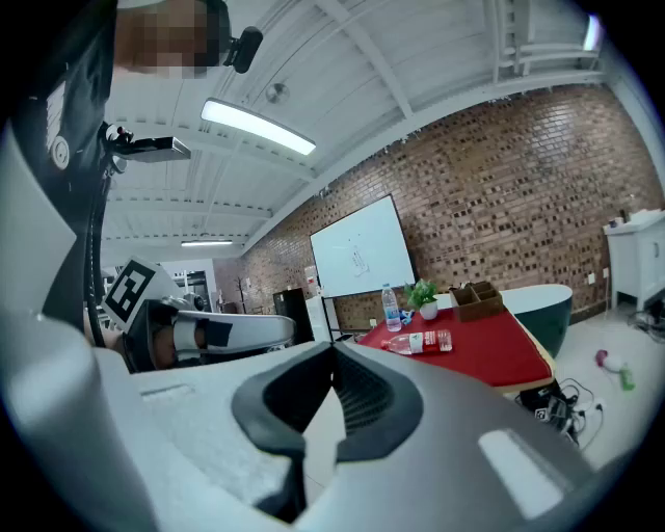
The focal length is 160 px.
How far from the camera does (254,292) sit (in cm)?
445.6

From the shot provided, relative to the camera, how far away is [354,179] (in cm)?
204.9

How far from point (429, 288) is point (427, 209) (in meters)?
1.209

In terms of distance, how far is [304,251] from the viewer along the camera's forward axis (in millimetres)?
2796

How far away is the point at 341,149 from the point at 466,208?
1976 millimetres

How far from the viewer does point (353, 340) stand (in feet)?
6.983

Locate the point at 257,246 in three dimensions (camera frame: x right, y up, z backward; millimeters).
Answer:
(-2105, 490, -4105)

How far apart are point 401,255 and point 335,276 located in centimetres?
85.7

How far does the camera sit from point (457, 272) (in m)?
1.346

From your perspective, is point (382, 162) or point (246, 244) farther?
point (246, 244)

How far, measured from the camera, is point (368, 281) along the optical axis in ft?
5.462

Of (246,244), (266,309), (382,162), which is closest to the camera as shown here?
(382,162)

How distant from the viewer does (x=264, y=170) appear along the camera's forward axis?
2.276m

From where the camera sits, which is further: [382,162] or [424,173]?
[382,162]

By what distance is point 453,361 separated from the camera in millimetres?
336

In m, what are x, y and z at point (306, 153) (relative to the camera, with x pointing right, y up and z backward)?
(-0.323, 1.338, -1.645)

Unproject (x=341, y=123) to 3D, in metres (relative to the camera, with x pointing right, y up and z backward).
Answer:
(0.115, 1.918, -1.703)

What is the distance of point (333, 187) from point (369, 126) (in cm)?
107.0

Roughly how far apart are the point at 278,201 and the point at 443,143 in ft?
10.429

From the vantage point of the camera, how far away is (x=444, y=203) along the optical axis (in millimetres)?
1377

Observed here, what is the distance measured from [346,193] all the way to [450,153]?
1.416 meters

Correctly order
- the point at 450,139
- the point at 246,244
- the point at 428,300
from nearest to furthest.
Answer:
the point at 428,300 → the point at 450,139 → the point at 246,244

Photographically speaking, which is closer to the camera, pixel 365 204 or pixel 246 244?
pixel 365 204
